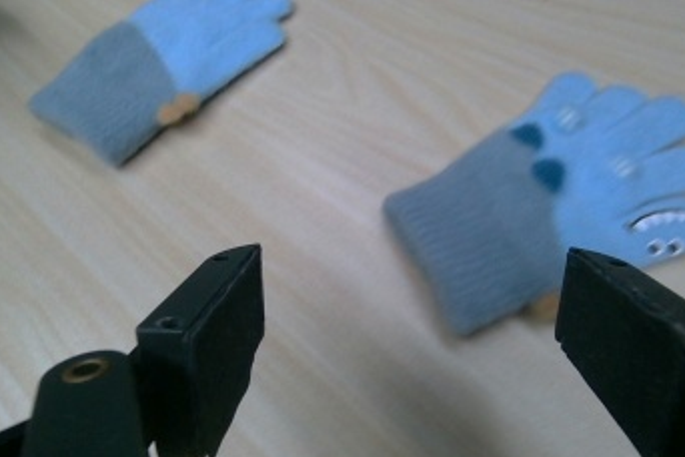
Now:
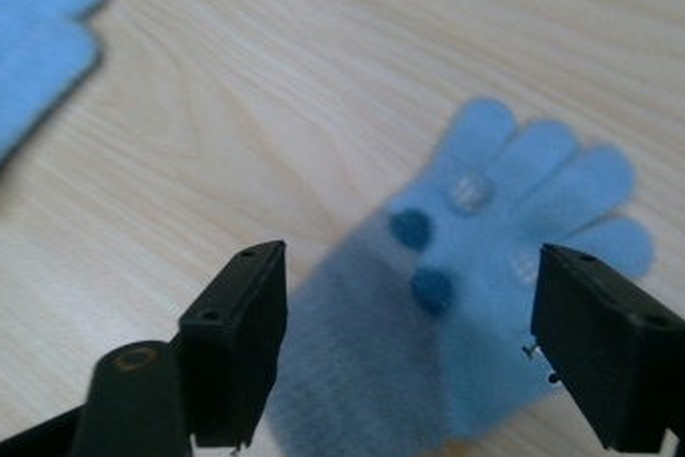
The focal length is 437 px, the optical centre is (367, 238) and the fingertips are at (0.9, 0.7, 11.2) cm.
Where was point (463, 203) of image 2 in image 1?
[565, 124]
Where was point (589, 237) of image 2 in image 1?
[668, 156]
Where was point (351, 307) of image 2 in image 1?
[482, 189]
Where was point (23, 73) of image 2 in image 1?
[235, 44]
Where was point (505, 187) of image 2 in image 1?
[596, 119]
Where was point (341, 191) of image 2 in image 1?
[464, 126]
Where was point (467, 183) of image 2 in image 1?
[567, 111]
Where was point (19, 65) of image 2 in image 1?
[233, 40]
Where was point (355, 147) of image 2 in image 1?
[475, 97]
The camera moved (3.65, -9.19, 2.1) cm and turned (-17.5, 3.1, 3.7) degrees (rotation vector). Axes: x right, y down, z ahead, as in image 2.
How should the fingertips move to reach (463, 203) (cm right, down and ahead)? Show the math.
In image 1: (565, 124)
Lens distortion: small
With the camera's turn undone = (565, 124) rotated by (17.5, -3.1, -3.7) degrees = (550, -45)
Disparity in y = -45 - 203 = -248 px
Pixels from centre = -45 - 238 = -283 px
Depth = (focal length × move down - pixels from centre × move ahead) / disparity = (437 × (-9.19) - (-283) × 2.1) / (-248) = (-4016.03 - (-594.3)) / (-248) = -3421.73 / (-248) = 13.8 cm
Right of the camera = (x - centre x) × depth / focal length = (463 - 367) × 13.8 / 437 = 3.0 cm
Down from the camera = (y - centre y) × depth / focal length = (203 - 238) × 13.8 / 437 = -1.1 cm
Offset = (right, down, depth) - fingertips = (3.0, -1.1, 13.8) - (0.9, 0.7, 11.2) = (2.1, -1.8, 2.6) cm
If I closed now, would that point be between the fingertips? no
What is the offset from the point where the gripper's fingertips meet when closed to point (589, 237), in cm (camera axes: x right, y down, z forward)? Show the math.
In image 1: (668, 156)
Lens distortion: small
With the camera's turn undone = (668, 156) rotated by (17.5, -3.1, -3.7) degrees = (656, -11)
Disparity in y = -11 - 237 = -248 px
Pixels from centre = -11 - 238 = -249 px
Depth = (focal length × move down - pixels from centre × move ahead) / disparity = (437 × (-9.19) - (-249) × 2.1) / (-248) = (-4016.03 - (-522.9)) / (-248) = -3493.13 / (-248) = 14.1 cm
Right of the camera = (x - centre x) × depth / focal length = (589 - 367) × 14.1 / 437 = 7.2 cm
Down from the camera = (y - centre y) × depth / focal length = (237 - 238) × 14.1 / 437 = 0.0 cm
Offset = (right, down, depth) - fingertips = (7.2, 0.0, 14.1) - (0.9, 0.7, 11.2) = (6.3, -0.7, 2.9) cm
If I closed now, would that point be between the fingertips? no
